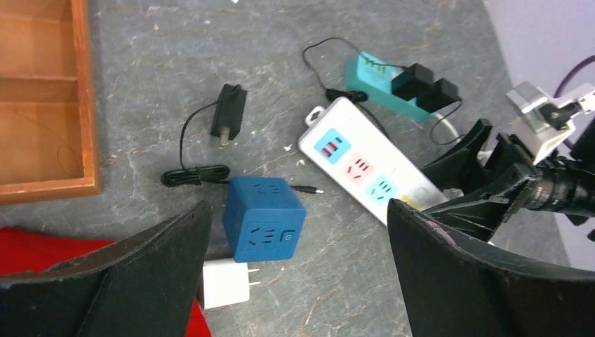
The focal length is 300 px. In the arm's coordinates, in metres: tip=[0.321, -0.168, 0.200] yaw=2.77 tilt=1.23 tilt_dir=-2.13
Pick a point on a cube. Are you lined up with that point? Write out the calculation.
Cube: at (263, 217)
Where the gripper would land, going straight down: (223, 234)
Gap right in the image ≈ 0.023 m
Gap up in the image ≈ 0.011 m
Image right, in the arm's axes = (cos(yaw), sin(yaw)) = (cos(2.77), sin(2.77)) = (-0.932, 0.363)
Image up, in the arm's axes = (-sin(yaw), cos(yaw)) = (-0.363, -0.932)
Move = gap right × image right + gap up × image up = 0.023 × (-0.932, 0.363) + 0.011 × (-0.363, -0.932) = (-0.025, -0.002) m
Goal = tip + move = (0.321, -0.168) + (-0.025, -0.002) = (0.296, -0.170) m
Length of the move = √((-0.025)² + (-0.002)²) = 0.025 m
Lined up (within 0.02 m)? 0.025 ≥ 0.02, so no
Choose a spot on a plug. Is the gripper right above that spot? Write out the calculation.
Plug: at (226, 281)
Where the gripper would land, going straight down: (223, 234)
Gap right in the image ≈ 0.007 m
Gap up in the image ≈ -0.041 m
Image right, in the arm's axes = (cos(yaw), sin(yaw)) = (cos(2.77), sin(2.77)) = (-0.932, 0.363)
Image up, in the arm's axes = (-sin(yaw), cos(yaw)) = (-0.363, -0.932)
Move = gap right × image right + gap up × image up = 0.007 × (-0.932, 0.363) + (-0.041) × (-0.363, -0.932) = (0.008, 0.041) m
Goal = tip + move = (0.321, -0.168) + (0.008, 0.041) = (0.329, -0.127) m
Length of the move = √(0.008² + 0.041²) = 0.042 m
Lined up (within 0.02 m)? 0.042 ≥ 0.02, so no
